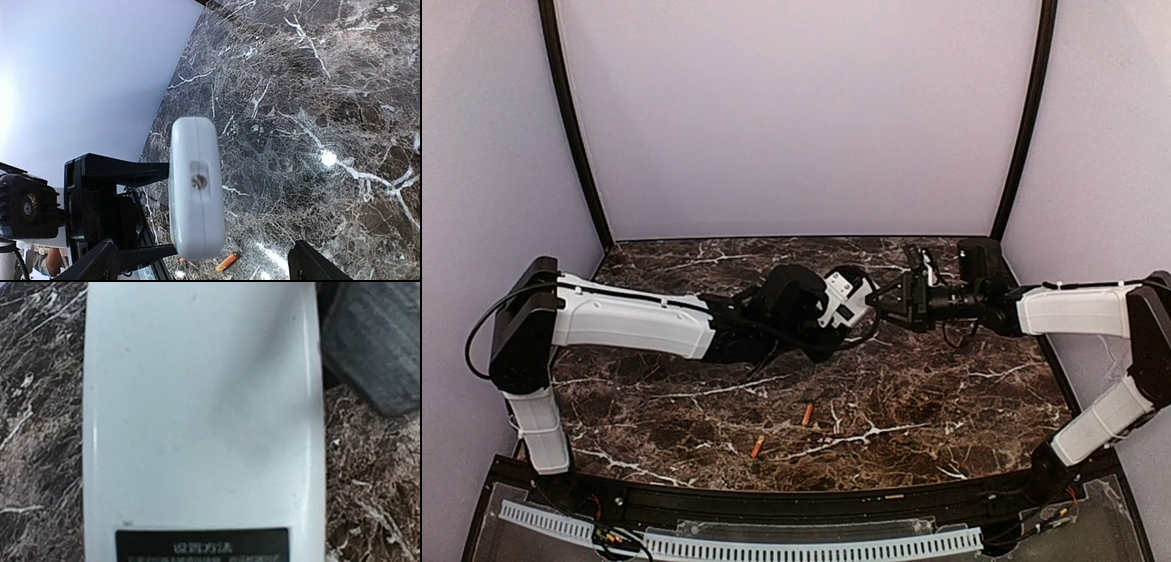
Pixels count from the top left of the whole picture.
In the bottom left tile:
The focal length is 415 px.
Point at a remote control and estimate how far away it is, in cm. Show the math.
Location: (203, 414)
Endpoints: (83, 465), (325, 465)
Size in pixels = 325 − 83 = 242 px
True size ≈ 5.2 cm
Distance = focal length × true size ÷ size in pixels = 415 × 5.2 ÷ 242 = 8.9 cm
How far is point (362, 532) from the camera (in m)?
0.221
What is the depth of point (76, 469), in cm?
29.1
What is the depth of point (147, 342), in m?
0.088
